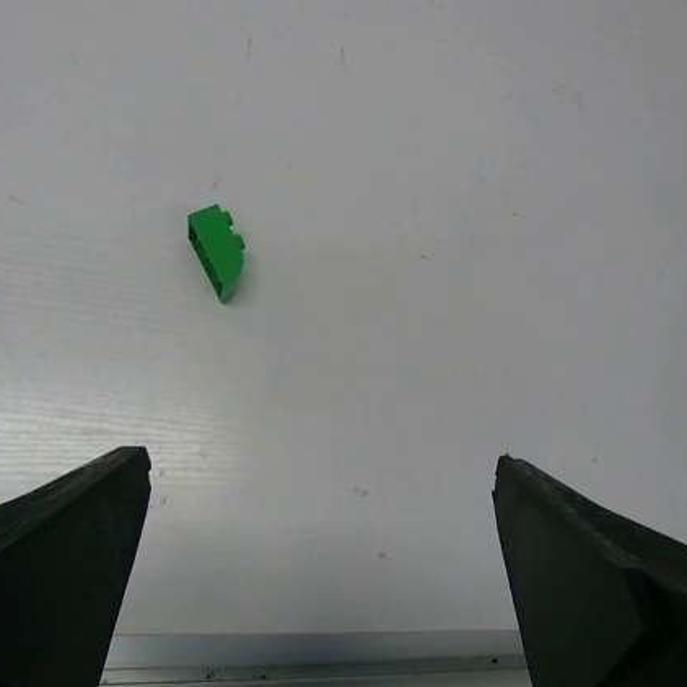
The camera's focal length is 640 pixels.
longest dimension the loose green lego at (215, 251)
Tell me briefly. I'd say 4.8 centimeters.
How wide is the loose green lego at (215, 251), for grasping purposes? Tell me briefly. It's about 2.7 centimeters across.
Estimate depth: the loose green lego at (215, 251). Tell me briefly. I'd estimate 36.2 centimeters.
